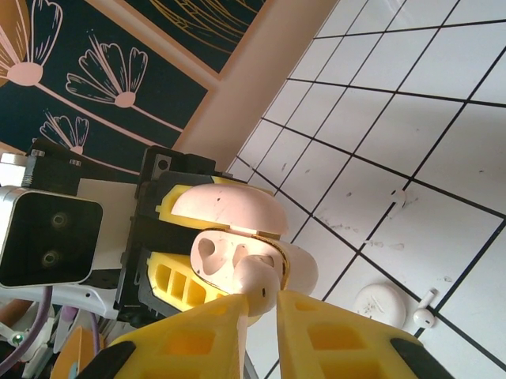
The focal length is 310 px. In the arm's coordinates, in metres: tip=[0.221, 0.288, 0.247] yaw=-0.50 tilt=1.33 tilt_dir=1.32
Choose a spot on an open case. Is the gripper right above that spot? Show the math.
Open case: at (230, 236)
Spot straight below the gripper: (259, 307)
Gap right in the picture ≈ -0.013 m
Gap up in the picture ≈ 0.033 m
Picture right, in the arm's axes = (cos(yaw), sin(yaw)) = (cos(-0.50), sin(-0.50)) = (0.878, -0.479)
Picture up, in the arm's axes = (-sin(yaw), cos(yaw)) = (0.479, 0.878)
Move = gap right × picture right + gap up × picture up = -0.013 × (0.878, -0.479) + 0.033 × (0.479, 0.878) = (0.004, 0.035) m
Target = tip + move = (0.221, 0.288) + (0.004, 0.035) = (0.225, 0.323) m
Distance to move = √(0.004² + 0.035²) = 0.035 m
Lined up (within 0.02 m)? 0.035 ≥ 0.02, so no
